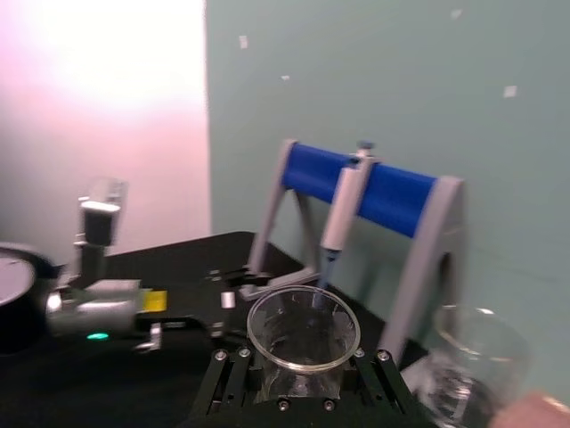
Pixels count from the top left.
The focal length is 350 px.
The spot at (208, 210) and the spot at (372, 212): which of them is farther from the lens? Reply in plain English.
Between the spot at (208, 210) and the spot at (372, 212), the object deeper in the scene is the spot at (208, 210).
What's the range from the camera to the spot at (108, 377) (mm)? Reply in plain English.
The spot at (108, 377) lies at roughly 432 mm from the camera.
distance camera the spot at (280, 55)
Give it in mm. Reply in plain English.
Relative to the camera, the spot at (280, 55) sits at a depth of 705 mm.
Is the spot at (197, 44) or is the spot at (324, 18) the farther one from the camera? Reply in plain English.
Between the spot at (197, 44) and the spot at (324, 18), the more distant from the lens is the spot at (197, 44).
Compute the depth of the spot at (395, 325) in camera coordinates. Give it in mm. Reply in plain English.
The spot at (395, 325) has a depth from the camera of 379 mm.
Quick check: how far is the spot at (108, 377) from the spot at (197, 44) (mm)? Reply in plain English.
The 3D distance between the spot at (108, 377) and the spot at (197, 44) comes to 870 mm.
